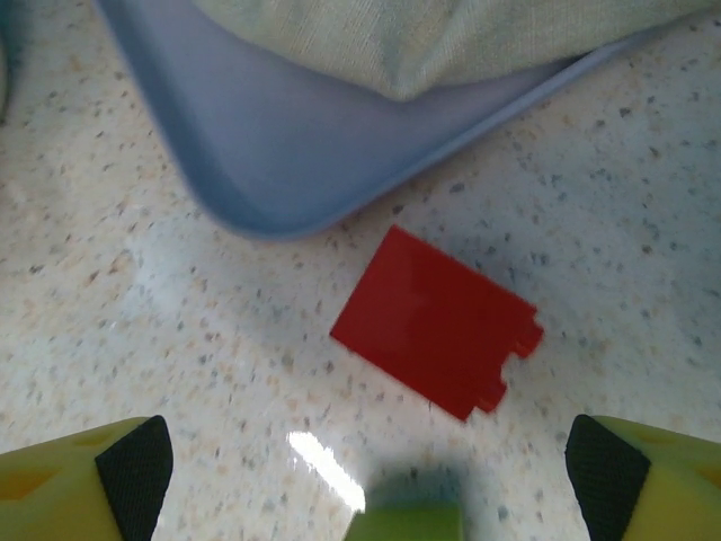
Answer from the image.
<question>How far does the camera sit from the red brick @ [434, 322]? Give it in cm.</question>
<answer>Estimated at 10.1 centimetres.</answer>
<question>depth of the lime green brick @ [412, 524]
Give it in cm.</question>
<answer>Looks like 12.0 centimetres.</answer>
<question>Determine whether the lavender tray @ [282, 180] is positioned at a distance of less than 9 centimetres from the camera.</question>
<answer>nope</answer>
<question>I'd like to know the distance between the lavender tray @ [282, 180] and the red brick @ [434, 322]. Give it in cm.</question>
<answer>roughly 7.0 centimetres</answer>
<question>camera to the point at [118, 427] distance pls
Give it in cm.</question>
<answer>About 8.4 centimetres from the camera.</answer>
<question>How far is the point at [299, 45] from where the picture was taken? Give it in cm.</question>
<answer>Roughly 11.6 centimetres.</answer>
